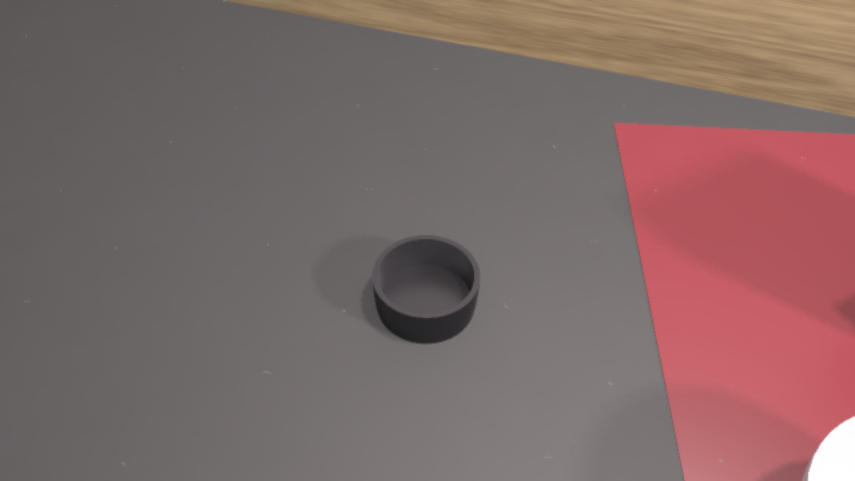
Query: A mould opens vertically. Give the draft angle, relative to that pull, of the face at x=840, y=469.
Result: ~33°
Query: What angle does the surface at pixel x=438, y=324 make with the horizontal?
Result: ~90°
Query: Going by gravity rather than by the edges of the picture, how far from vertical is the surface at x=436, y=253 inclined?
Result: ~2°
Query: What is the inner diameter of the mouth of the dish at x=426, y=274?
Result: ~5cm
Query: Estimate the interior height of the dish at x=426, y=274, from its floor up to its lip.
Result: ~2cm
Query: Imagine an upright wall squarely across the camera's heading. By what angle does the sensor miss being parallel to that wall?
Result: ~47°
